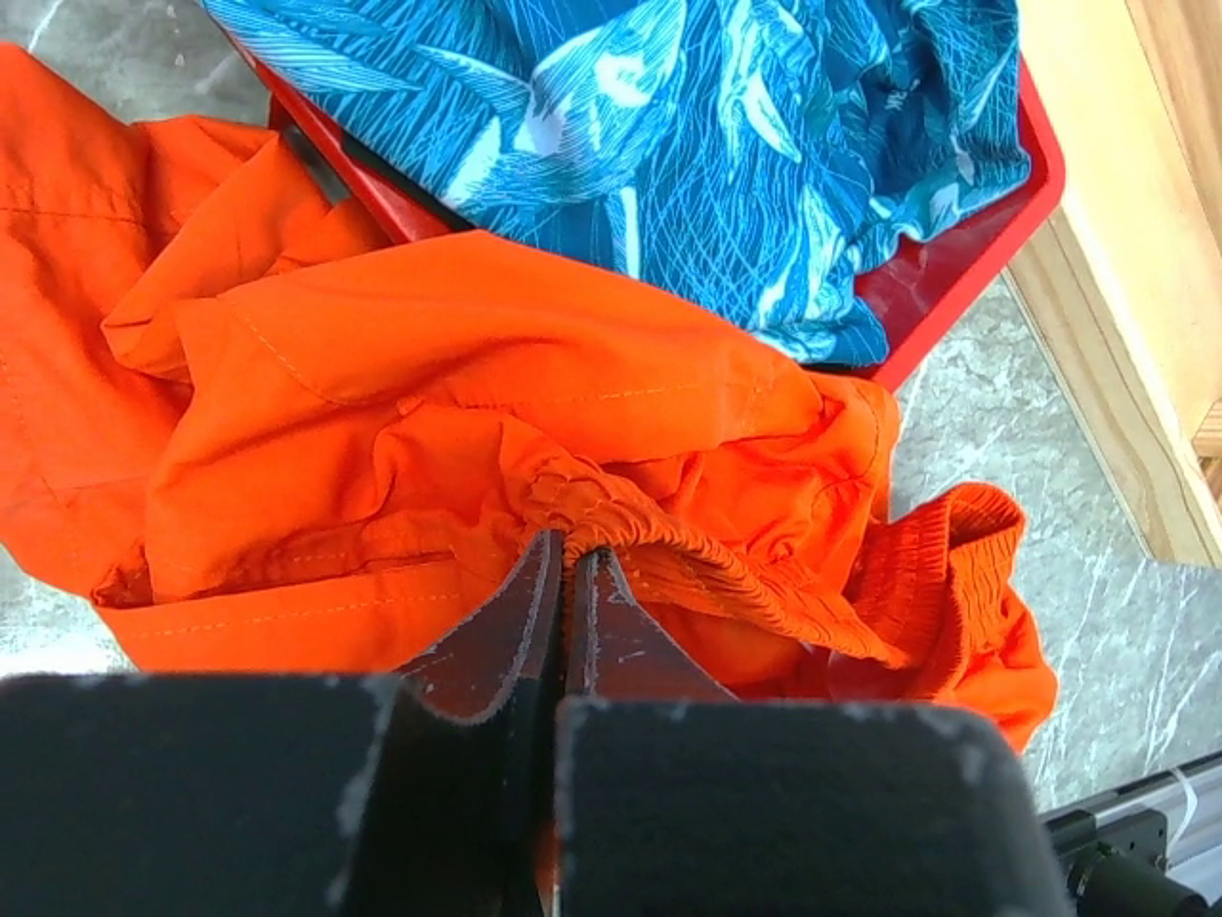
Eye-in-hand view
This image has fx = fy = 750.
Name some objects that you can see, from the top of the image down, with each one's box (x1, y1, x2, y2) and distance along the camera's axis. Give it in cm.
- blue patterned cloth: [200, 0, 1029, 365], 22.2 cm
- light wooden board: [1010, 0, 1222, 565], 51.9 cm
- red plastic tray: [248, 57, 1065, 392], 34.9 cm
- light wooden board: [1193, 401, 1222, 458], 56.8 cm

